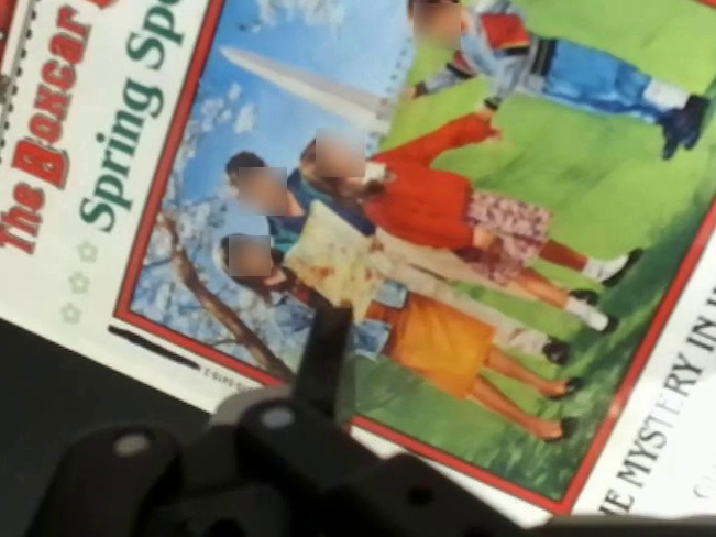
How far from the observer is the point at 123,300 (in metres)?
0.191

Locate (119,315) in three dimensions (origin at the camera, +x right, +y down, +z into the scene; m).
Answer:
(-0.055, 0.011, 0.192)

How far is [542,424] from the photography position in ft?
0.578

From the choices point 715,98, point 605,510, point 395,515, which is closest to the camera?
point 395,515

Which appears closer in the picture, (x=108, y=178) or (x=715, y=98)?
(x=715, y=98)

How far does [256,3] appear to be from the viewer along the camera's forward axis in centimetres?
16.9

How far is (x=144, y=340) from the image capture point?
0.632 ft

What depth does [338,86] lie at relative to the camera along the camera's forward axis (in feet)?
0.554

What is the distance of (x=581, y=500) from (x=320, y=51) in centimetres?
11.3

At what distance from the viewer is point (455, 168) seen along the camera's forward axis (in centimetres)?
16.8

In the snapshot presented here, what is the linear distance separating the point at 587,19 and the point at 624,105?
18 millimetres

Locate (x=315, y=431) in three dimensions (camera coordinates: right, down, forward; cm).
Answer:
(-0.6, 2.3, 11.3)

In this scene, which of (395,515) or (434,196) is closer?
(395,515)

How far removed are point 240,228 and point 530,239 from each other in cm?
6.4

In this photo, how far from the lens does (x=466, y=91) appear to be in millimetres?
163

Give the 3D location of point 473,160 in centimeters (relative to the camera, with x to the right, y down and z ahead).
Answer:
(2.4, -2.3, 16.6)

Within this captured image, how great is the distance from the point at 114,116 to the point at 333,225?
0.177 feet

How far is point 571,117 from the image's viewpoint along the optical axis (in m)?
0.160

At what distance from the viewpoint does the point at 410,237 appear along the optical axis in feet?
0.567

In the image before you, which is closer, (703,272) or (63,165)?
(703,272)

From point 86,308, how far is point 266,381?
4.6cm

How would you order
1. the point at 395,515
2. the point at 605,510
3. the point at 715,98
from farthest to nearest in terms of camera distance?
the point at 605,510, the point at 715,98, the point at 395,515

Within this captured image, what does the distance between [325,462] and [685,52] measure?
0.353ft
